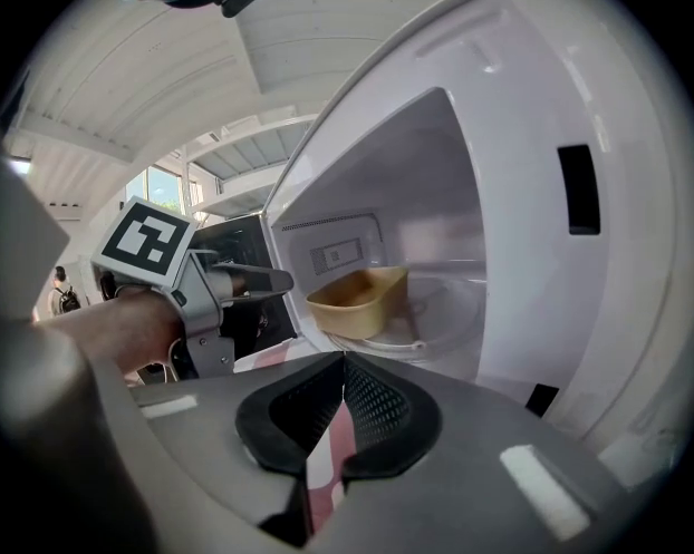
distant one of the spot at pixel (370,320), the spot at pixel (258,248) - the spot at pixel (258,248)
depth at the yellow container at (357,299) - 11.9 in
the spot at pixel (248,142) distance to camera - 37.8 in
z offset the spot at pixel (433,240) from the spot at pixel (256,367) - 2.8 in
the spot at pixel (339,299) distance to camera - 11.2 in
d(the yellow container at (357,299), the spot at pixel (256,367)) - 8.8 in
